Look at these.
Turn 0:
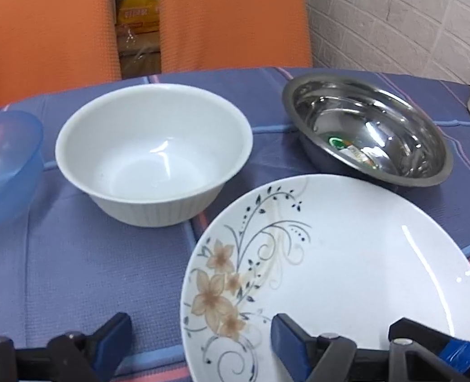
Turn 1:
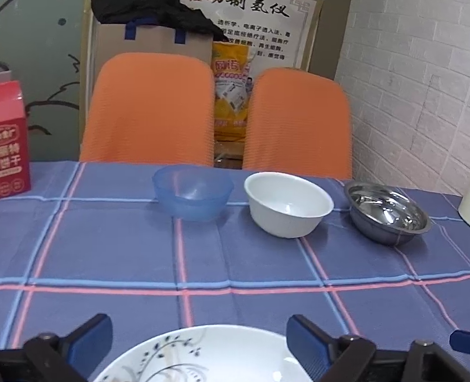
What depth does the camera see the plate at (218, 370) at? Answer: 0.206 m.
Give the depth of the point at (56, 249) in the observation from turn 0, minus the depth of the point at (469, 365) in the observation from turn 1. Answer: -0.078 m.
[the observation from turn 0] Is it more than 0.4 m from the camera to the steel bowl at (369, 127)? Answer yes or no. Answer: No.
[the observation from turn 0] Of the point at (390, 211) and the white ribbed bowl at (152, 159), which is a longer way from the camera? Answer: The white ribbed bowl at (152, 159).
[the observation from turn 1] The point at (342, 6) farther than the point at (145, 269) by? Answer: 0.973 m.
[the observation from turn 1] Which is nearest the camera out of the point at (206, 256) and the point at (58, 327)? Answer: The point at (58, 327).
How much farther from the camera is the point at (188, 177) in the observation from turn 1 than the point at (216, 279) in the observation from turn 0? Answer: 0.286 m.
